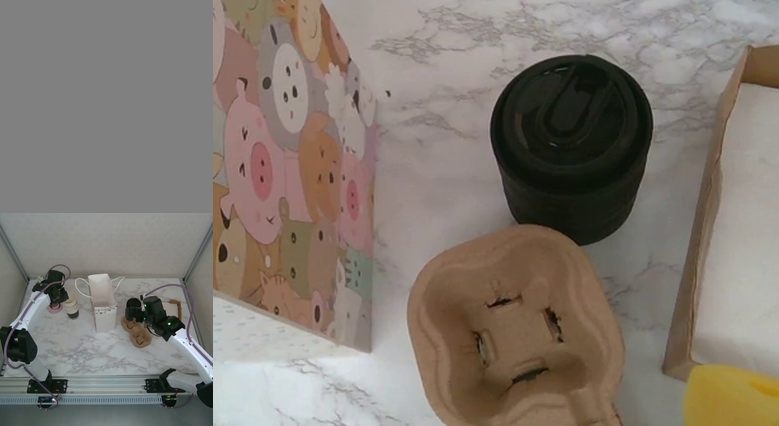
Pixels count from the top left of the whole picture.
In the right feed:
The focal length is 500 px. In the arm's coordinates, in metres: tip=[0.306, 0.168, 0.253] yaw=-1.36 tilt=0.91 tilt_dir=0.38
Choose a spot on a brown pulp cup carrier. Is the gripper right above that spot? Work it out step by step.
Brown pulp cup carrier: pixel (538, 358)
Spot straight below the gripper: (513, 423)
Offset right in the image: about 0.013 m
Offset up in the image: about 0.036 m
Image right, in the arm's axes = (cos(yaw), sin(yaw)) = (cos(-1.36), sin(-1.36)) = (0.209, -0.978)
Image up, in the arm's axes = (-sin(yaw), cos(yaw)) = (0.978, 0.209)
Move = offset right * image right + offset up * image up = 0.013 * (0.209, -0.978) + 0.036 * (0.978, 0.209) = (0.038, -0.005) m
Target = tip + move = (0.306, 0.168) + (0.038, -0.005) = (0.344, 0.163) m
Length of the move = sqrt(0.038^2 + (-0.005)^2) = 0.038 m
Lined up (within 0.02 m)? 0.038 >= 0.02, so no
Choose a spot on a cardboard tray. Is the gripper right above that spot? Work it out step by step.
Cardboard tray: pixel (705, 217)
Spot straight below the gripper: (513, 423)
Offset right in the image: about 0.114 m
Offset up in the image: about 0.109 m
Image right, in the arm's axes = (cos(yaw), sin(yaw)) = (cos(-1.36), sin(-1.36)) = (0.209, -0.978)
Image up, in the arm's axes = (-sin(yaw), cos(yaw)) = (0.978, 0.209)
Move = offset right * image right + offset up * image up = 0.114 * (0.209, -0.978) + 0.109 * (0.978, 0.209) = (0.130, -0.089) m
Target = tip + move = (0.306, 0.168) + (0.130, -0.089) = (0.436, 0.079) m
Length of the move = sqrt(0.130^2 + (-0.089)^2) = 0.158 m
Lined up (within 0.02 m)? 0.158 >= 0.02, so no
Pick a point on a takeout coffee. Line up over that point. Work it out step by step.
Takeout coffee: pixel (572, 140)
Spot straight below the gripper: (513, 423)
Offset right in the image: about 0.041 m
Offset up in the image: about 0.135 m
Image right, in the arm's axes = (cos(yaw), sin(yaw)) = (cos(-1.36), sin(-1.36)) = (0.209, -0.978)
Image up, in the arm's axes = (-sin(yaw), cos(yaw)) = (0.978, 0.209)
Move = offset right * image right + offset up * image up = 0.041 * (0.209, -0.978) + 0.135 * (0.978, 0.209) = (0.141, -0.012) m
Target = tip + move = (0.306, 0.168) + (0.141, -0.012) = (0.447, 0.156) m
Length of the move = sqrt(0.141^2 + (-0.012)^2) = 0.142 m
Lined up already (within 0.02 m)? 0.142 >= 0.02, so no
